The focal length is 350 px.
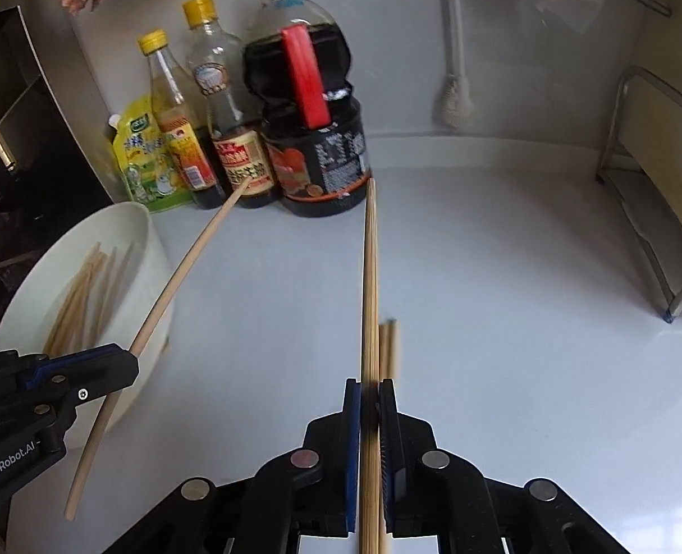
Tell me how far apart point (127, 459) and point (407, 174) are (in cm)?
41.0

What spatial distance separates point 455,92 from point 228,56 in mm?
232

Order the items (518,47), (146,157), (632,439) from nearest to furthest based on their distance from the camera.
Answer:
(632,439), (518,47), (146,157)

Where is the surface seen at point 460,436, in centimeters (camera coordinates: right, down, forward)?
(7.5, 10.0, 19.2)

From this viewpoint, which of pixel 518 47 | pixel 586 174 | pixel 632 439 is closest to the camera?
pixel 632 439

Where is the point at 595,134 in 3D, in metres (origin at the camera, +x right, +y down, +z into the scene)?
(0.294, -0.180, 0.302)

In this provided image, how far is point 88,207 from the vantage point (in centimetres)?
44.2

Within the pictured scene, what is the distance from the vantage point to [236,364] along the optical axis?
26.3 centimetres

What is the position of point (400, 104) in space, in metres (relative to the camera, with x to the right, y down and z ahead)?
(0.064, -0.198, 0.355)

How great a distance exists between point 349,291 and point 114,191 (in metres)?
0.410

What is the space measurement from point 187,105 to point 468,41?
30.6 centimetres

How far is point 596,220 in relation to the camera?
289 mm

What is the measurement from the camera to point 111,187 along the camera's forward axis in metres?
0.427

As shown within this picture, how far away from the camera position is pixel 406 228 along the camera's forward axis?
32.6 centimetres

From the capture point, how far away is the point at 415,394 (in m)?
0.218

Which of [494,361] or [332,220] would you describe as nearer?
[494,361]

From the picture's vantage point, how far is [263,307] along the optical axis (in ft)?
0.972

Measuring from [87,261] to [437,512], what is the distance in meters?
0.497

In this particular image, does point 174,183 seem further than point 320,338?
Yes

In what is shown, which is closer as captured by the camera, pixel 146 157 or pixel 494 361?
pixel 494 361

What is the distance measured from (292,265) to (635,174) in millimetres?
423

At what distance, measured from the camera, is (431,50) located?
0.298 meters

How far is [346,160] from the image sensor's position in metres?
0.321
